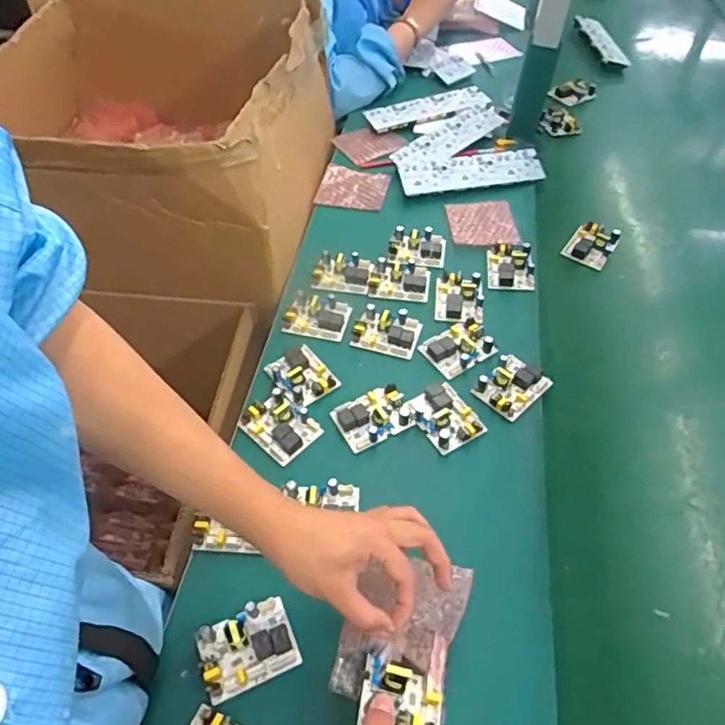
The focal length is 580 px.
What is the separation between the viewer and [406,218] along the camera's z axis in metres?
0.923

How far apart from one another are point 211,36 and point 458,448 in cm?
91.6

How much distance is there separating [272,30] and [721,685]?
1131mm

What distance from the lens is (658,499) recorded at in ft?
2.090

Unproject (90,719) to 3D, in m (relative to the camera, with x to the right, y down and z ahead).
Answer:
(-0.168, 0.221, 0.358)

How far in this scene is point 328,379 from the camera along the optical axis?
70.2 centimetres

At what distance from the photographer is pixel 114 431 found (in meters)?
0.382

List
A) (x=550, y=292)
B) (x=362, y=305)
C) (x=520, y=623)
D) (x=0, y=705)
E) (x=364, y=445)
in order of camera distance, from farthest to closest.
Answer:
(x=550, y=292)
(x=362, y=305)
(x=364, y=445)
(x=520, y=623)
(x=0, y=705)

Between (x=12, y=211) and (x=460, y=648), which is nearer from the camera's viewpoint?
(x=12, y=211)

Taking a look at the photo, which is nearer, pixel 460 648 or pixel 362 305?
pixel 460 648

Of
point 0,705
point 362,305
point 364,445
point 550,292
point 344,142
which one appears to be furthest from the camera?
point 344,142

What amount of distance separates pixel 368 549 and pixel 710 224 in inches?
47.06

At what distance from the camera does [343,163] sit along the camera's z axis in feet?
3.405

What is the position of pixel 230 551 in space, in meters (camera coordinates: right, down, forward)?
(-0.131, 0.188, 0.574)

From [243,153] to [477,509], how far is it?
19.17 inches

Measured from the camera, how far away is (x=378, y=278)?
82.2 cm

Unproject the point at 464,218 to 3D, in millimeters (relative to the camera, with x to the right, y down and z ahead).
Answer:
(161, -227, 913)

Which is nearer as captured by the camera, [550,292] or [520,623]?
[520,623]

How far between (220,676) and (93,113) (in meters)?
1.144

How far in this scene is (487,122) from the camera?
1.069m

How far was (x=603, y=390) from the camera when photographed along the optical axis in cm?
72.6

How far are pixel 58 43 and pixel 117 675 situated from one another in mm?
1083

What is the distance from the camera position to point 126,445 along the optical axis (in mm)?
386
